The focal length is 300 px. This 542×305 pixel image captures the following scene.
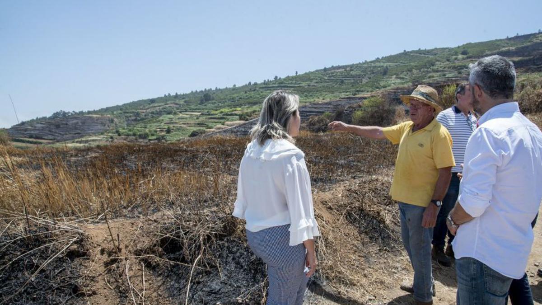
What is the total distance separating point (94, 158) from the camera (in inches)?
396

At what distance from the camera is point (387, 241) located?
432 cm

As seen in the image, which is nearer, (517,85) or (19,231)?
(19,231)

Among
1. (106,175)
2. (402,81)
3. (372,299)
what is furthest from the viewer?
(402,81)

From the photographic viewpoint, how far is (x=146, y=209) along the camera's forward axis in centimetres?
407

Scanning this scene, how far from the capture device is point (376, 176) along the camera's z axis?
625cm

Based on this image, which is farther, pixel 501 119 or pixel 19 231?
pixel 19 231

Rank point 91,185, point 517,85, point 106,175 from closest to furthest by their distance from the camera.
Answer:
1. point 91,185
2. point 106,175
3. point 517,85

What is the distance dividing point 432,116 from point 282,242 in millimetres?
1810

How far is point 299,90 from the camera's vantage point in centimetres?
7419

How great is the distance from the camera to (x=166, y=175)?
4.96 metres

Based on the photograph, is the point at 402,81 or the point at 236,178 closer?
the point at 236,178

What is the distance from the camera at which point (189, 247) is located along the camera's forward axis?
318 cm

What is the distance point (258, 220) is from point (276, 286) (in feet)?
1.48

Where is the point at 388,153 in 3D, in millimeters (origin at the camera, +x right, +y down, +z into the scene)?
(3683, 28, 9266)

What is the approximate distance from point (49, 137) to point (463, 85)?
68761 mm

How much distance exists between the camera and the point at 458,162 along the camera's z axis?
3418 mm

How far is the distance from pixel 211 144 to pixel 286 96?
478 inches

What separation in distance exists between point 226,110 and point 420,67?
4276 cm

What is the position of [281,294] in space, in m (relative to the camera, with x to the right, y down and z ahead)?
(0.07, 0.92, 1.92)

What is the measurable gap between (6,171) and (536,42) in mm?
75028

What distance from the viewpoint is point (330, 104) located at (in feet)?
128

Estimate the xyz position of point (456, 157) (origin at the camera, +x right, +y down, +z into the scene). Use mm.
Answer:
(2147, 57, 3420)
